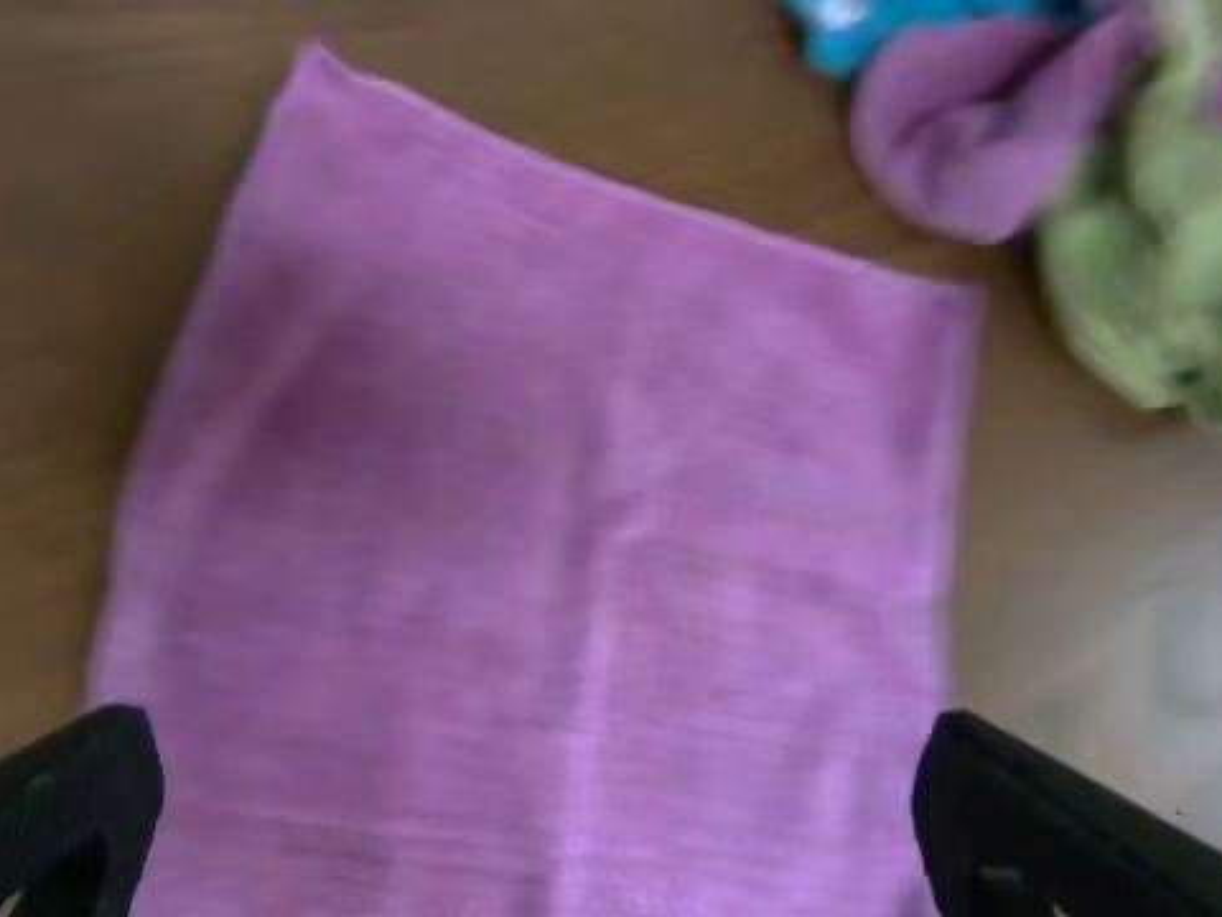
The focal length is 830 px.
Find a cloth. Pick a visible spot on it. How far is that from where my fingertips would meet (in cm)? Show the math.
Where the fingertips would meet: at (520, 752), depth ≈ 9.5 cm
Cloth: at (520, 640), depth ≈ 27.5 cm
Forward = object depth - fingertip depth = 27.5 - 9.5 = 18.0 cm
Right of the fingertips ≈ -0.2 cm
Down from the fingertips ≈ 2.6 cm
Distance = √(forward² + right² + down²) = √(18.0² + (-0.2)² + 2.6²) = 18.2 cm
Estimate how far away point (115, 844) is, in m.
0.087
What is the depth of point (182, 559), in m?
0.252
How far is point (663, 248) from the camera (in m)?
0.341
